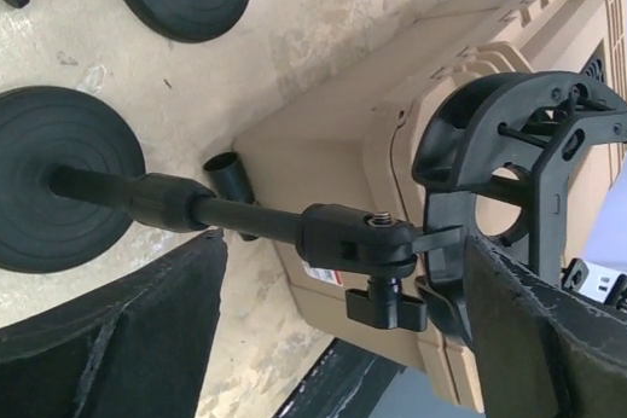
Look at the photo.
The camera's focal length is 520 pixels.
remaining fingertip advance to the round-based stand @ (35, 129):
12.3 cm
the round-based stand @ (35, 129) left-right offset from the gripper axis:
18.0 cm left
